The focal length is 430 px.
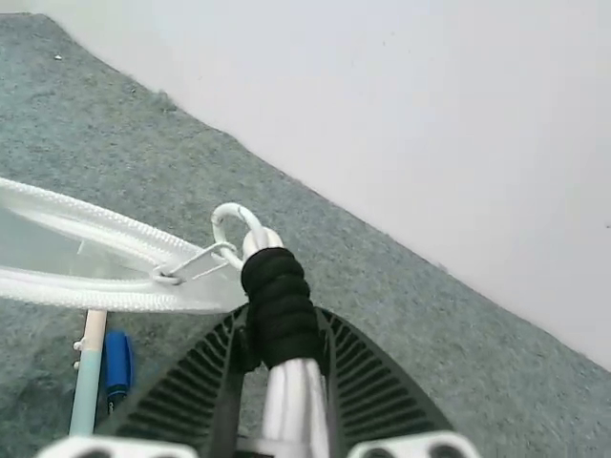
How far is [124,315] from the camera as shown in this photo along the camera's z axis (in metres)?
0.311

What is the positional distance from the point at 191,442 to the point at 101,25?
60.6cm

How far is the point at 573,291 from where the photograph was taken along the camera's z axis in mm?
427

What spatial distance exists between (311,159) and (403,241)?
14.1 cm

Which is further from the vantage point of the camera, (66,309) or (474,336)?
(474,336)

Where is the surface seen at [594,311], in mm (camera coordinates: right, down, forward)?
(276, 81, 426)

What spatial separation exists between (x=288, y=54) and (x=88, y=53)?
0.989 ft

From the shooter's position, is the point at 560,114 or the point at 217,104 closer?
the point at 560,114

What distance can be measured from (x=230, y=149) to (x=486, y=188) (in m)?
0.288

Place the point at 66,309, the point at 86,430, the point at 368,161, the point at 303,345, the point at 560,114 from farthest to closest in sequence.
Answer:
the point at 368,161, the point at 560,114, the point at 66,309, the point at 86,430, the point at 303,345

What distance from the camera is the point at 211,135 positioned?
52.3cm

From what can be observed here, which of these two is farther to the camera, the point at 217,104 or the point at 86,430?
the point at 217,104

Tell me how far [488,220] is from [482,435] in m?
0.201

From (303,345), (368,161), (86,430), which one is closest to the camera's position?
(303,345)

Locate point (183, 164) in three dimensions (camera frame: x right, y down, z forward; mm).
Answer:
(-142, -71, 467)

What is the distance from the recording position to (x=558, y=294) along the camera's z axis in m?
0.436

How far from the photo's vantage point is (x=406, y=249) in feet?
1.562

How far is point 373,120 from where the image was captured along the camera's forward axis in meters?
0.440

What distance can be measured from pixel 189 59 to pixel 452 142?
0.317 metres

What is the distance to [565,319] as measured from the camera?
1.459 ft

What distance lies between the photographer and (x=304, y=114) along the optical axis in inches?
18.54

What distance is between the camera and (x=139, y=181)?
429 mm

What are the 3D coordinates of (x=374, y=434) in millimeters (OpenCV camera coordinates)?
(11, 40, 83)
